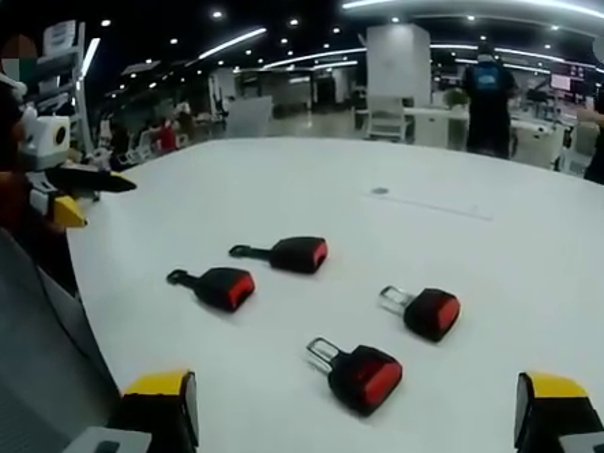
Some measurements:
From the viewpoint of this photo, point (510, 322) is 237 millimetres away.
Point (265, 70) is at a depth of 5926 millimetres.
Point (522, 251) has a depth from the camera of 348 millimetres.
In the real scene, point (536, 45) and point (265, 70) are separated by 5874 millimetres, point to point.
